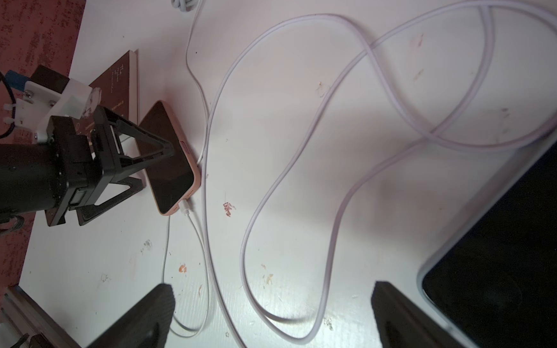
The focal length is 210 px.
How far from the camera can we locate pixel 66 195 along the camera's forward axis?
0.179 m

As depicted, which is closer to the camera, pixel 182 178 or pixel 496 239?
pixel 496 239

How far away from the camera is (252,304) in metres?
0.209

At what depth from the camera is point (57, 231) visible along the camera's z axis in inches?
16.14

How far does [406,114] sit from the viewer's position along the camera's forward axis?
0.585ft

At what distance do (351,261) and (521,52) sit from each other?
183 millimetres

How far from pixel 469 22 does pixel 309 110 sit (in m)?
0.133

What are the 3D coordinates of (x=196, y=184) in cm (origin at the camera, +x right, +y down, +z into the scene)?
(-10.1, 1.2, 26.1)

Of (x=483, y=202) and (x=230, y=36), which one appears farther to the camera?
(x=230, y=36)

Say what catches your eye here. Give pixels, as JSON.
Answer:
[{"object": "phone", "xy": [166, 164]}, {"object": "charging cable", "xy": [184, 210]}]

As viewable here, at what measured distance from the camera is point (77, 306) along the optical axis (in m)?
0.341

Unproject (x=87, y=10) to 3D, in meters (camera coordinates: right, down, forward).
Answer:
(-0.481, -0.383, 0.517)

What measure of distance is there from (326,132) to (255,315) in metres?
0.178

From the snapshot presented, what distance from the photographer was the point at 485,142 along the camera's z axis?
156 millimetres

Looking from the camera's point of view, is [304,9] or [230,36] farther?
[230,36]

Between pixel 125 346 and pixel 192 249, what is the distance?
0.660 feet

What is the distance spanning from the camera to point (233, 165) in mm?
248

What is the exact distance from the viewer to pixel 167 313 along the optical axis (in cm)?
9.0
